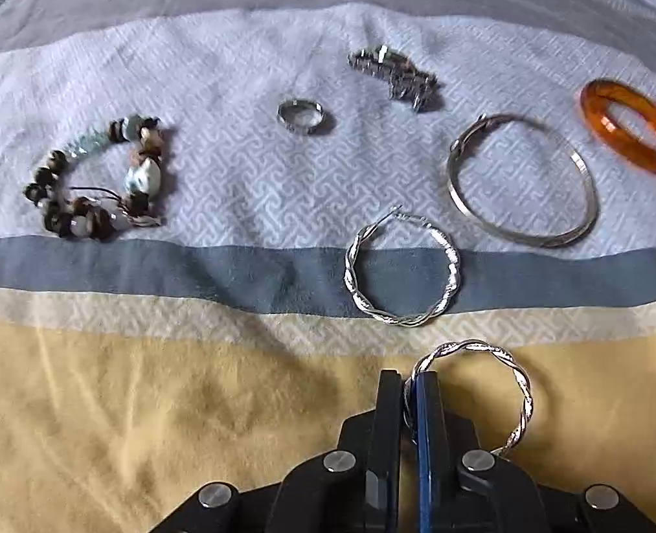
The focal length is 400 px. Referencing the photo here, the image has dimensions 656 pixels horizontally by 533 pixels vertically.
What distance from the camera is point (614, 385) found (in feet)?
0.350

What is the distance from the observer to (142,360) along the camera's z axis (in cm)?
11.4

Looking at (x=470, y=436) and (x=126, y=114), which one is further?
(x=126, y=114)

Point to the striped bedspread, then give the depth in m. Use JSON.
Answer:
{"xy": [205, 33], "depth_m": 0.209}

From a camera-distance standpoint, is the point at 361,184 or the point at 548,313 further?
the point at 361,184

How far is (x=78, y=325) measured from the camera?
0.119m

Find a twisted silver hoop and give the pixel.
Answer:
[518,401]

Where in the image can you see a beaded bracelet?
(98, 178)

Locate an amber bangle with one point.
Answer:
(633, 127)

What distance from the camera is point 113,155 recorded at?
159 mm

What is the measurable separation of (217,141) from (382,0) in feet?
0.549

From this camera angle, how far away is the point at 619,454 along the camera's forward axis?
95 mm

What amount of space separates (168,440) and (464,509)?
8.2 centimetres

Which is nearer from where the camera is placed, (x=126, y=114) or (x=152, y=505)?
(x=152, y=505)

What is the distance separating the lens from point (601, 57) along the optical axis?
0.208 m

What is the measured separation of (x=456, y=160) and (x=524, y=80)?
8.5 centimetres

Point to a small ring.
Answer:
(299,114)

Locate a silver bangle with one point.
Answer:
(520, 188)

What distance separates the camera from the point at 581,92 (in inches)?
7.28

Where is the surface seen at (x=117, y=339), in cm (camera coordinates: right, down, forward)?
(-7.1, 2.2, 11.7)

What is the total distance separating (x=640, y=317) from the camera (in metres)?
0.117

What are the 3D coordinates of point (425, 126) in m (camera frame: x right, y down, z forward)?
(0.041, -0.062, 0.165)

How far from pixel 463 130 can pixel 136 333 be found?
0.506ft
